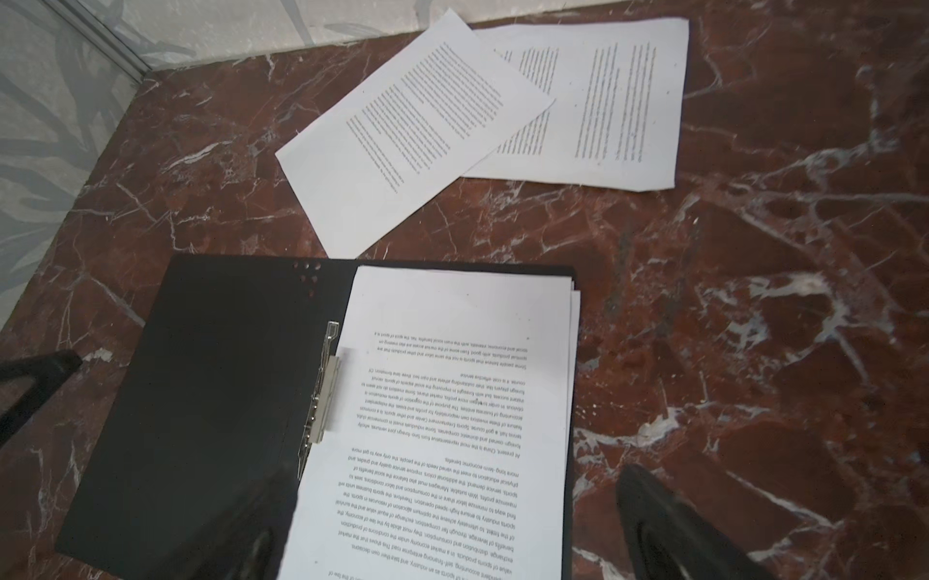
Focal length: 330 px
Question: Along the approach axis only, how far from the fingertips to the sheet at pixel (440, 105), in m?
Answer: About 0.390 meters

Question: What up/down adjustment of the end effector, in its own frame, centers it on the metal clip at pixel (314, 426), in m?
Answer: Down by 0.133 meters

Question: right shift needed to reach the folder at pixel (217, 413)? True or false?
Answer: False

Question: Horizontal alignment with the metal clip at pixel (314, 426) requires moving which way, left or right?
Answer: Left

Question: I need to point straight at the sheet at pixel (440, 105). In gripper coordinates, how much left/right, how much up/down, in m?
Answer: Left by 0.009 meters and up by 0.099 meters

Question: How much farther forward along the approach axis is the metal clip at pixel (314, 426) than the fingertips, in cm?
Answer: About 14.1 centimeters

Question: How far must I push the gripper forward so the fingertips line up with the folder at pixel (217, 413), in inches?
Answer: About 7.3 inches

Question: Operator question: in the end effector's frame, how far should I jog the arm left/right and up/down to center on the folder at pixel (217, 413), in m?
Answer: Left by 0.234 meters and down by 0.164 meters

